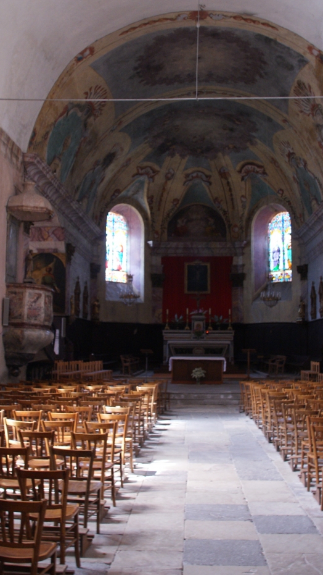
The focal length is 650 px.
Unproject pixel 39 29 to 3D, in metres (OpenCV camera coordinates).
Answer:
(-3.22, -6.82, 17.00)

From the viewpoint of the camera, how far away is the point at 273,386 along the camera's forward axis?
50.7 ft

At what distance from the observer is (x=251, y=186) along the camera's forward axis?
3332cm

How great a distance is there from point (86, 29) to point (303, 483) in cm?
1480

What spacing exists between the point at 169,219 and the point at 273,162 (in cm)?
754

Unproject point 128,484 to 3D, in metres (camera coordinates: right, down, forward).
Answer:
(-0.43, 2.57, 8.71)

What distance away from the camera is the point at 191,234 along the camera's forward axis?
116 feet

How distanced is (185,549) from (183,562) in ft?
1.09

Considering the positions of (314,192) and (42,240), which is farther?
(314,192)

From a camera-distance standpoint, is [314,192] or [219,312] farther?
[219,312]

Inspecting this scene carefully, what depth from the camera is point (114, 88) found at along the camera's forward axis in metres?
22.9

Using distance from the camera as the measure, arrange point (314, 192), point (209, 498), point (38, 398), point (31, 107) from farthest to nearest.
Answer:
1. point (314, 192)
2. point (31, 107)
3. point (38, 398)
4. point (209, 498)

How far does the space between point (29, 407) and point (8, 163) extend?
10.2 metres

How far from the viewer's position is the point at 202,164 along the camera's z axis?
33.4 m

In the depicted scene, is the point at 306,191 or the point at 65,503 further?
the point at 306,191

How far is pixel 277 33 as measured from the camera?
65.7 ft

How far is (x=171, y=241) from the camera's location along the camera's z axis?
115 feet

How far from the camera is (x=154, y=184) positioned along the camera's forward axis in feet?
111

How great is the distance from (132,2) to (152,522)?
15.9m

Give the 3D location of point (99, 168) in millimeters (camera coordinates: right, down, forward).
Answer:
(-2586, -4943, 27113)

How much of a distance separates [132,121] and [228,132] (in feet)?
17.7

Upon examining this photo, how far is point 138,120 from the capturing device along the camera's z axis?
1062 inches

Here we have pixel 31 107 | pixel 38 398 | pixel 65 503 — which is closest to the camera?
pixel 65 503
